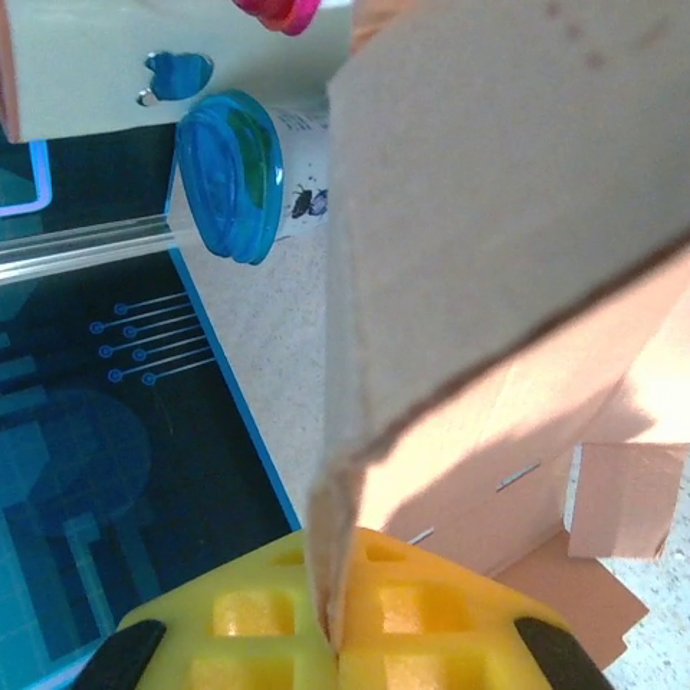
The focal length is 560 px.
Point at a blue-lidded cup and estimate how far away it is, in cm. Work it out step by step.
Position in the image: (252, 161)
Opposite edges: (251, 97), (251, 263)
Size in pixels = 263 - 97 = 166 px
Real size ≈ 9.0 cm
Depth = focal length * real size / size in pixels = 560 * 9.0 / 166 = 30.4 cm
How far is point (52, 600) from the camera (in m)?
0.614
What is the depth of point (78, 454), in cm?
68.5
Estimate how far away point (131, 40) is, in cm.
26.4
